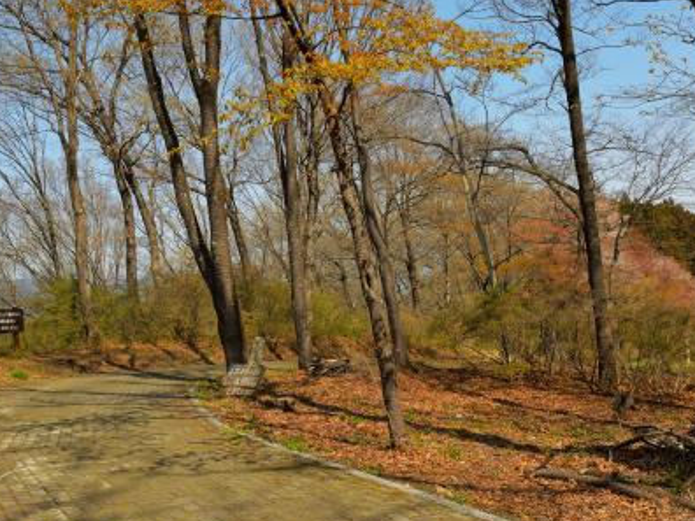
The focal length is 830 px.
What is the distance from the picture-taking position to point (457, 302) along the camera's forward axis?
26.2 meters

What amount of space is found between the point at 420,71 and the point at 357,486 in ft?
16.4

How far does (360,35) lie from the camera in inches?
400

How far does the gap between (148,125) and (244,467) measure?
22619 mm

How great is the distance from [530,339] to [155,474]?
13.2 m

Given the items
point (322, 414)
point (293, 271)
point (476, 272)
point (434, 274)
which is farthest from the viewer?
point (434, 274)

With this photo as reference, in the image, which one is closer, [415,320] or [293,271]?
[293,271]

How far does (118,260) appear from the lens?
55188 millimetres

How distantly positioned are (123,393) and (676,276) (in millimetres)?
19180

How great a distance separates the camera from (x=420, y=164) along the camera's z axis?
111 ft

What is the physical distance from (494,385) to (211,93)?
8.32 metres

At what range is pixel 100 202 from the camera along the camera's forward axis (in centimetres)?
5173

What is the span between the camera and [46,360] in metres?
22.1

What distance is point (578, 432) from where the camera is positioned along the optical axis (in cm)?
1192

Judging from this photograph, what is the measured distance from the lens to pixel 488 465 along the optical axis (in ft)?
30.1

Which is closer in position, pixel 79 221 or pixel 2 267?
pixel 79 221

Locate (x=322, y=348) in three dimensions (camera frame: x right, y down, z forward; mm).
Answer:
(-789, 2620, 24726)

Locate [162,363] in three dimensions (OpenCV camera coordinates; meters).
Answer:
(-5.25, 2.93, 23.08)

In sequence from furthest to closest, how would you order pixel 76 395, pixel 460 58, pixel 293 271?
pixel 293 271 → pixel 76 395 → pixel 460 58

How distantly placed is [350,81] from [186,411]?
19.6 ft

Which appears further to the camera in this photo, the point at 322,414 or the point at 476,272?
the point at 476,272

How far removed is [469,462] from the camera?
9.39m

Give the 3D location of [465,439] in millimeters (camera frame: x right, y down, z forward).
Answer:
(1506, 2311, 10846)
